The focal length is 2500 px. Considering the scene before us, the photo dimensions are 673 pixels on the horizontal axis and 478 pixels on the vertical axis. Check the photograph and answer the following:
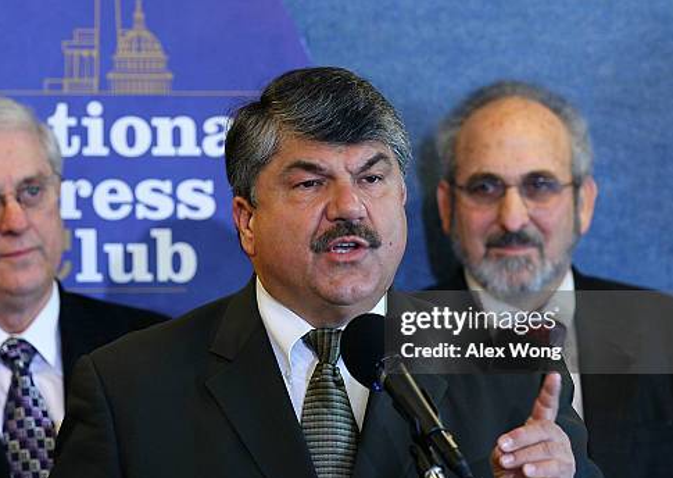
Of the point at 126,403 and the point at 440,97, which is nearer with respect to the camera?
the point at 126,403

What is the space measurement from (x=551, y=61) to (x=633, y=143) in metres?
0.33

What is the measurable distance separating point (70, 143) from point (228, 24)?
543 mm

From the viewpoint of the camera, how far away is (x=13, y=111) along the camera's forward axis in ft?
21.3

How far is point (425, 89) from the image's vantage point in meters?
7.01

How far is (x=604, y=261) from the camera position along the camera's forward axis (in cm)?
710

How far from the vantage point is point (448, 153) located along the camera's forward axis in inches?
271

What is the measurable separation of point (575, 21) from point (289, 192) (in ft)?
8.69

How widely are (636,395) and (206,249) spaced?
1255 mm

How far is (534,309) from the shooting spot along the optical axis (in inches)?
266

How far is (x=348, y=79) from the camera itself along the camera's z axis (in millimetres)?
4543

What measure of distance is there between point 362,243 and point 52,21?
8.46ft

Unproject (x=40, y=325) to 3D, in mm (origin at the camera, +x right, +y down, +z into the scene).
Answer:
(-766, 225, 6465)

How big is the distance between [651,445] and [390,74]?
4.25ft

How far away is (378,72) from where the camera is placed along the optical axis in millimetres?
6954

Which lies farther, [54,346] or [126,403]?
[54,346]

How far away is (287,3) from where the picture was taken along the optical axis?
692 cm

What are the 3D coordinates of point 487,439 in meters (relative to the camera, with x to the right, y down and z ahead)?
(0.26, 0.35, 4.32)

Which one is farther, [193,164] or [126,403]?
[193,164]

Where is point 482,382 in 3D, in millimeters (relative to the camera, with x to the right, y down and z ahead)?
(262, 259, 4504)

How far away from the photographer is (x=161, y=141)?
6803 millimetres
